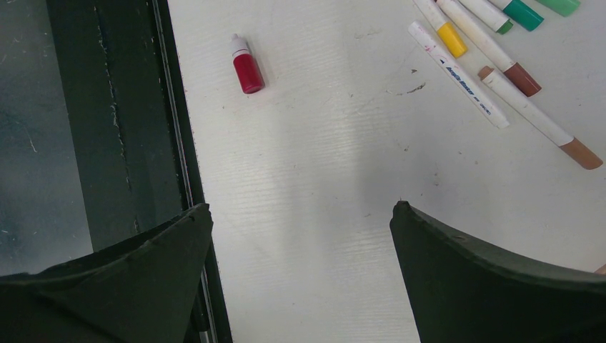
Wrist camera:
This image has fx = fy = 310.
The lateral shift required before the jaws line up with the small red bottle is 53 mm to the left.
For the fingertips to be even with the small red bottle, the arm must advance 183 mm.
